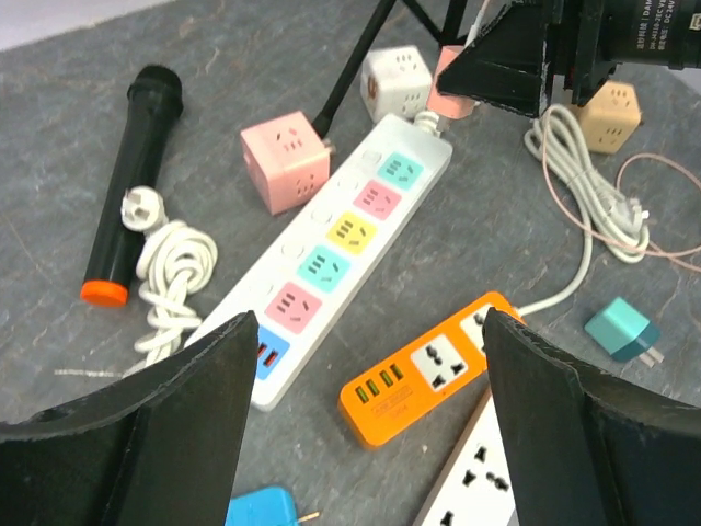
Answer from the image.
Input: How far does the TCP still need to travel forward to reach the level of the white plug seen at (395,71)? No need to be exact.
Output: 367 mm
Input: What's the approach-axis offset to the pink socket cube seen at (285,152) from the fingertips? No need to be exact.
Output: 250 mm
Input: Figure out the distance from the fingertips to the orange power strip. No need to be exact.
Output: 213 mm
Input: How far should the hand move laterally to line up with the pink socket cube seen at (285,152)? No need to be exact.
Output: left by 77 mm
